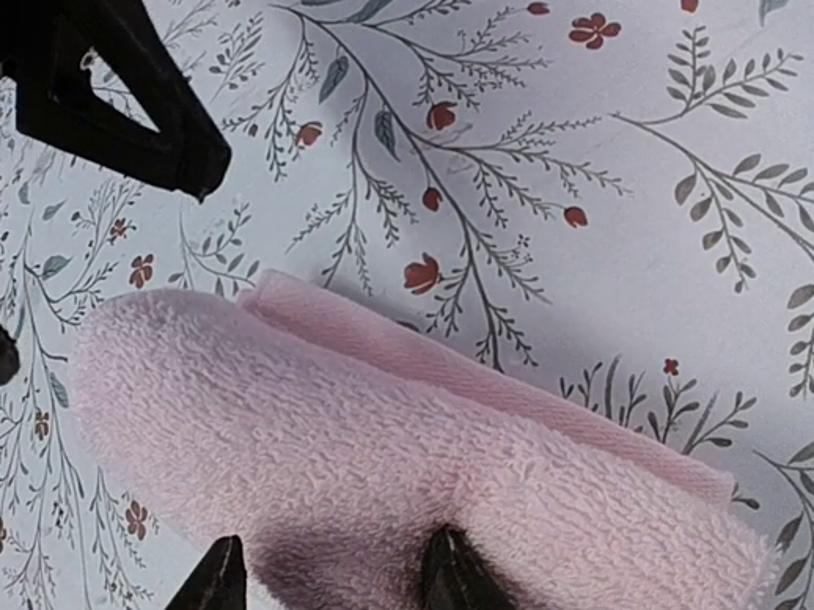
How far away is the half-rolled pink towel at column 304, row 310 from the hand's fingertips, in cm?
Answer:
7.4 cm in a straight line.
